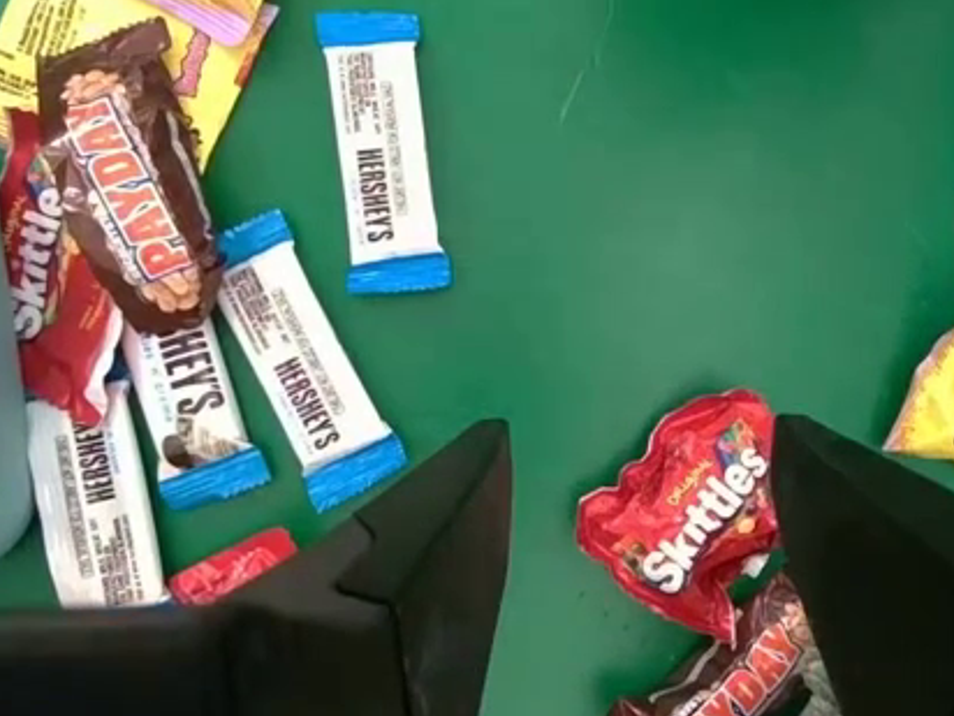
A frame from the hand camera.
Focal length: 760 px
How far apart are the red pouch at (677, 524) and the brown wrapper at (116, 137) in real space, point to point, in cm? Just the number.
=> 20.5
